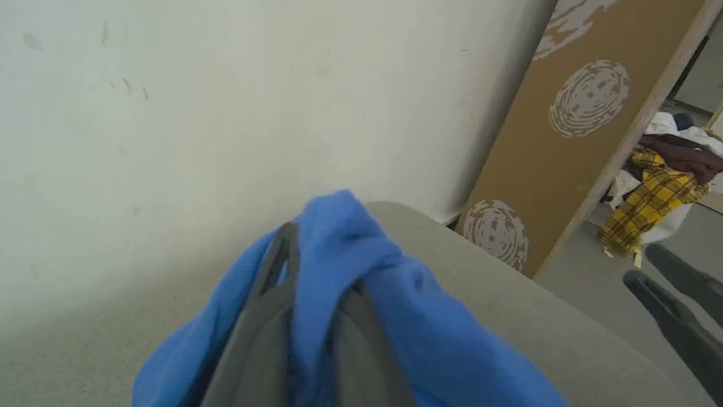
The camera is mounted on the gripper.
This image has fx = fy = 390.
Question: Could you check which is nearer to the camera, the spot at pixel 684,11 or the spot at pixel 212,249?
Answer: The spot at pixel 212,249.

Question: How far is the brown patterned board @ 600,80 from the spot at pixel 474,115?
Answer: Roughly 26.0cm.

Question: How far away does the brown patterned board @ 600,80 sit from the point where this was shot?
Answer: Roughly 82.4cm.

Question: How far off is the spot at pixel 679,207 from whoever took this picture?
Answer: Roughly 126.4cm.

Question: Need depth of the spot at pixel 545,224 from the camera.
Answer: Roughly 100.8cm.

